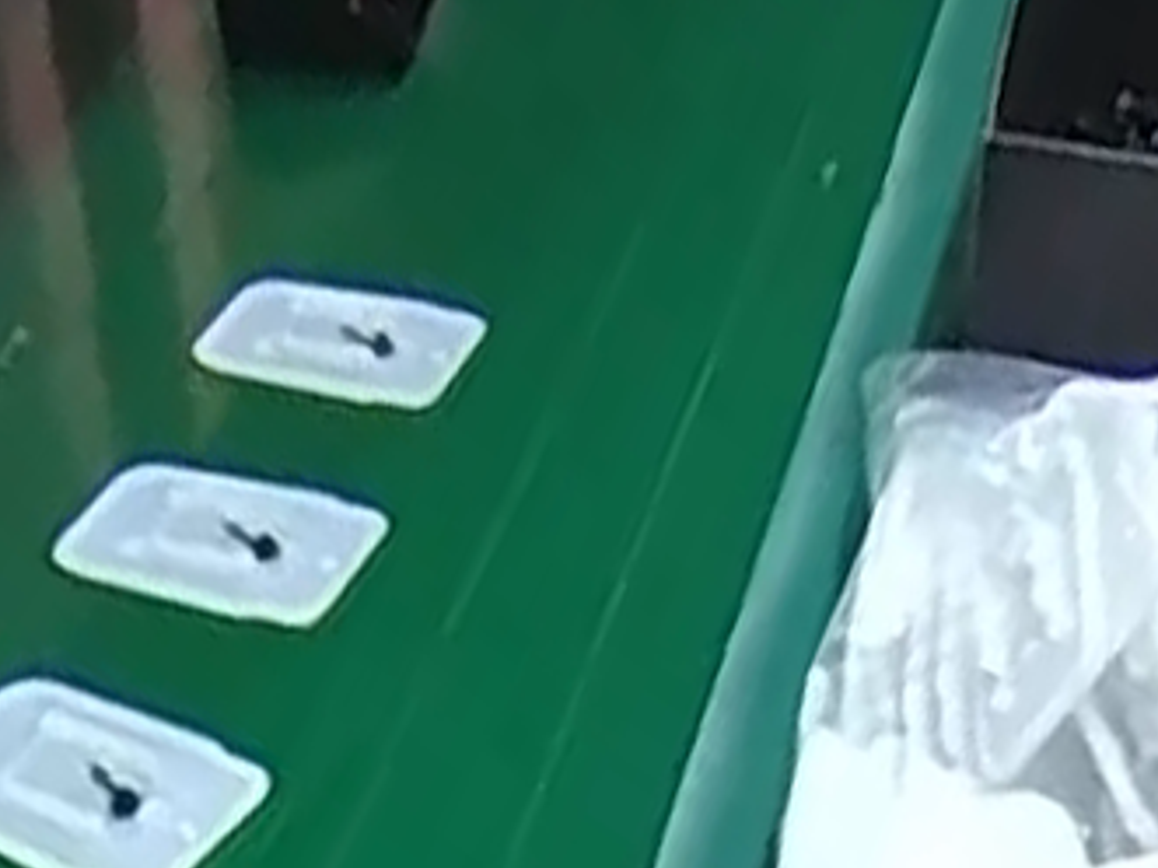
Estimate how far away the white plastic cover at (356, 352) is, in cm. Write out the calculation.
Edge pixels: (209, 321), (468, 363)
True size ≈ 6.9 cm
Apparent size = √((468 − 209)² + (363 − 321)²) = 262 px
Focal length ≈ 2410 px
Depth = focal length × true size / apparent size = 2410 × 6.9 / 262 = 63.5 cm
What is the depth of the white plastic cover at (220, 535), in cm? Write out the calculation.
Edge pixels: (74, 518), (362, 571)
True size ≈ 6.9 cm
Apparent size = √((362 − 74)² + (571 − 518)²) = 293 px
Depth = focal length × true size / apparent size = 2410 × 6.9 / 293 = 56.8 cm
